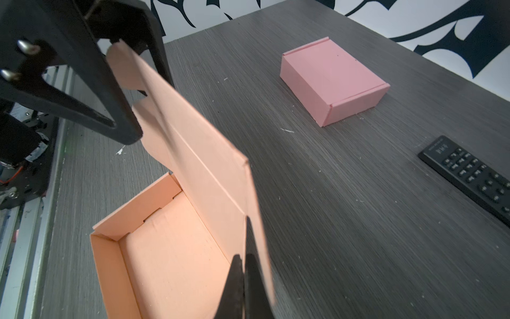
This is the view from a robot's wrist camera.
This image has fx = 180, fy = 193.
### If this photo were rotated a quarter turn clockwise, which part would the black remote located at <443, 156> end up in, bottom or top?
bottom

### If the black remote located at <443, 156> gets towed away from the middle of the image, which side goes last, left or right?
left

